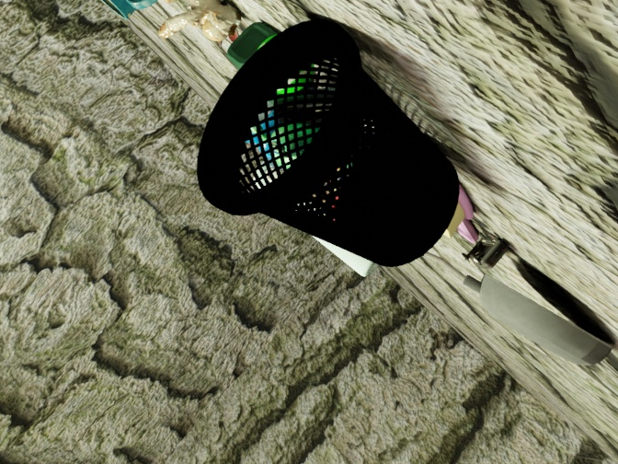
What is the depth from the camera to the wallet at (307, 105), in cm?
98.9
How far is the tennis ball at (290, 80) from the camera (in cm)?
92.1
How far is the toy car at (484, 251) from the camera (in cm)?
104.0
